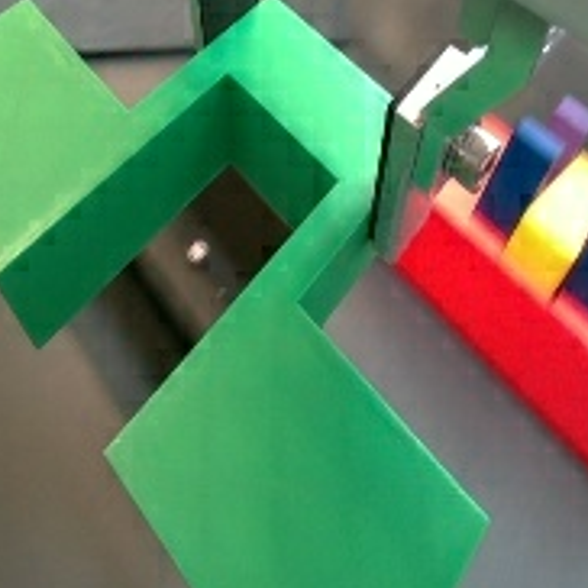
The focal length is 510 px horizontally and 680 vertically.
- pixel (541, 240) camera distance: 0.335 meters
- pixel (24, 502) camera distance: 0.193 meters
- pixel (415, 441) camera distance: 0.105 meters
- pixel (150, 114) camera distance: 0.136 meters
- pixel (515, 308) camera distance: 0.342 meters
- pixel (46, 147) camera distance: 0.128 meters
